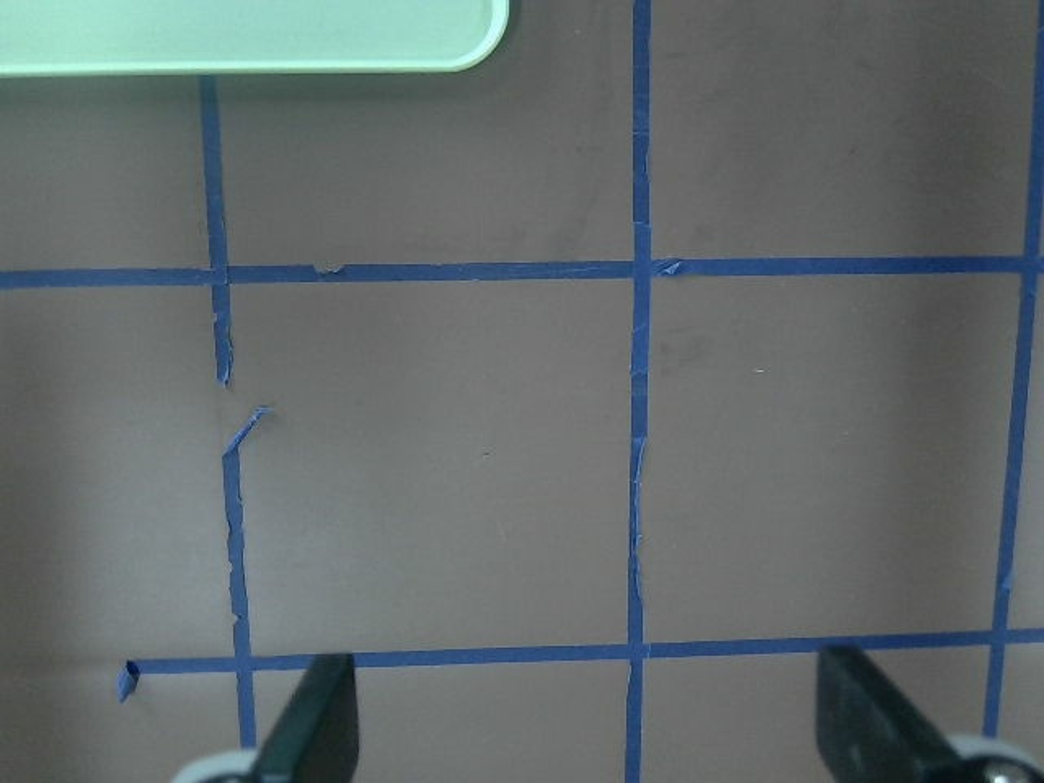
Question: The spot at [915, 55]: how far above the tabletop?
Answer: 0.0 centimeters

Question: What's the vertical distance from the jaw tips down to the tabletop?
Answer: 29.9 centimeters

